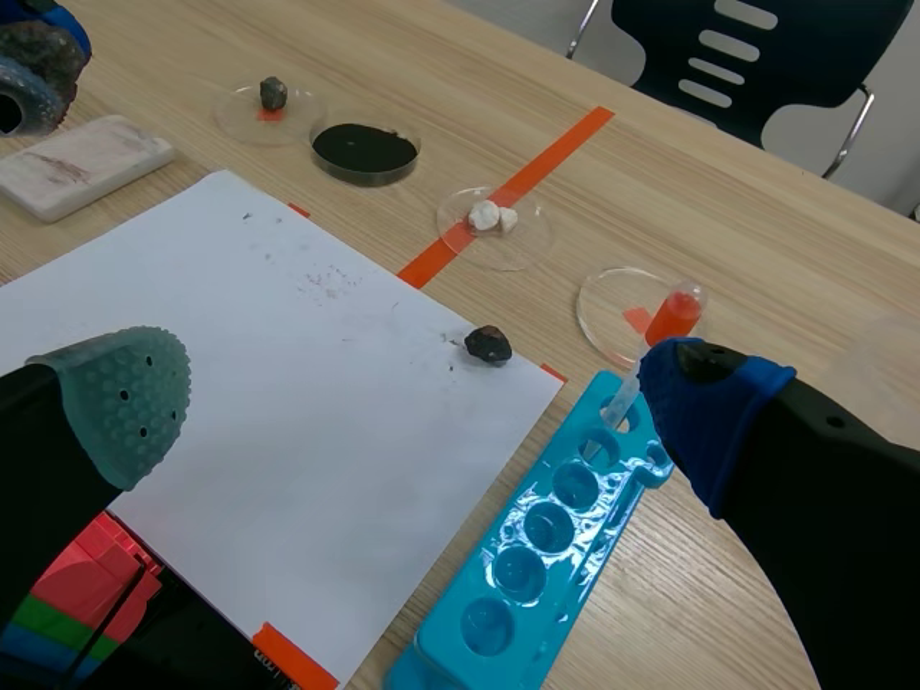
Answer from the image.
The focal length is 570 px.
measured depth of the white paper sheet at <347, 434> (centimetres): 31
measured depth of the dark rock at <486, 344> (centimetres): 34
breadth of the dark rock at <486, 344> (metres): 0.02
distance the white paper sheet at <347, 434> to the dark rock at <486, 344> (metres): 0.10
